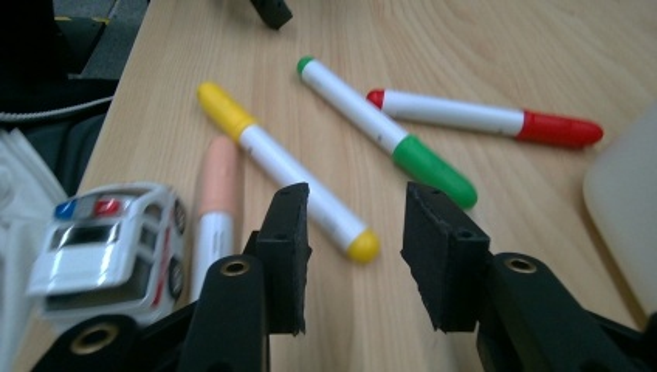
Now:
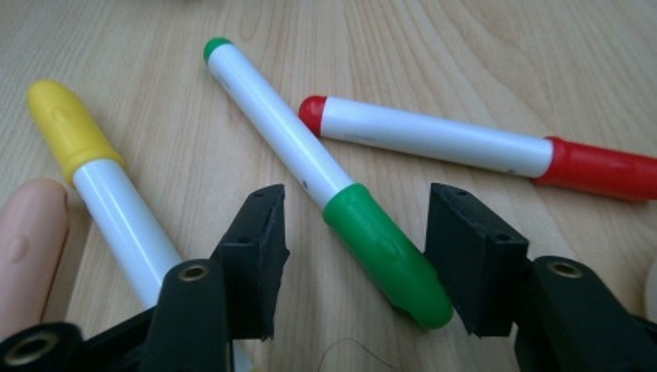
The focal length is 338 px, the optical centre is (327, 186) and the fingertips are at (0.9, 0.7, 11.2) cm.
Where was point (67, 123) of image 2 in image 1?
[230, 106]
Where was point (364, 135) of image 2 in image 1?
[409, 113]
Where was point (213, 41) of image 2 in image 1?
[302, 59]
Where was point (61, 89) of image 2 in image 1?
[218, 87]
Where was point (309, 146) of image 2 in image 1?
[379, 116]
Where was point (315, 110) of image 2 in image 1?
[377, 98]
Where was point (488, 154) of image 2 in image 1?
[486, 121]
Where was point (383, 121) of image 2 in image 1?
[421, 102]
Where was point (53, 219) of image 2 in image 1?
[235, 157]
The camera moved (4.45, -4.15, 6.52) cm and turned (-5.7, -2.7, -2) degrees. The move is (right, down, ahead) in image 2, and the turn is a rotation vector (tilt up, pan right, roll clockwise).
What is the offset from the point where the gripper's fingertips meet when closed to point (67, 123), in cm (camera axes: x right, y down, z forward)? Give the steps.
Match in image 1: (230, 106)
Lens distortion: small
Without the rotation = (230, 106) rotated by (5.7, 2.7, 2) degrees = (248, 68)
Disparity in x = 248 - 67 = 181 px
Pixels from centre = 248 - 327 = -79 px
Depth = (focal length * move right - pixels from centre * move ahead) / disparity = (338 * 4.45 - (-79) * 6.52) / 181 = (1504.1 - (-515.08)) / 181 = 2019.18 / 181 = 11.2 cm
Right of the camera = (x - centre x) * depth / focal length = (67 - 327) * 11.2 / 338 = -8.6 cm
Down from the camera = (y - centre y) * depth / focal length = (123 - 186) * 11.2 / 338 = -2.1 cm
Offset = (right, down, depth) - fingertips = (-8.6, -2.1, 11.2) - (0.9, 0.7, 11.2) = (-9.5, -2.8, 0.0) cm
Between the fingers? no
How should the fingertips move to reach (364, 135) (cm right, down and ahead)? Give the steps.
Match in image 1: (409, 113)
Lens distortion: small
Without the rotation = (409, 113) rotated by (5.7, 2.7, 2) degrees = (432, 79)
Disparity in x = 432 - 364 = 68 px
Pixels from centre = 432 - 327 = 105 px
Depth = (focal length * move right - pixels from centre * move ahead) / disparity = (338 * 4.45 - 105 * 6.52) / 68 = (1504.1 - 684.6) / 68 = 819.5 / 68 = 12.1 cm
Right of the camera = (x - centre x) * depth / focal length = (364 - 327) * 12.1 / 338 = 1.3 cm
Down from the camera = (y - centre y) * depth / focal length = (135 - 186) * 12.1 / 338 = -1.8 cm
Offset = (right, down, depth) - fingertips = (1.3, -1.8, 12.1) - (0.9, 0.7, 11.2) = (0.4, -2.5, 0.9) cm
Between the fingers? no
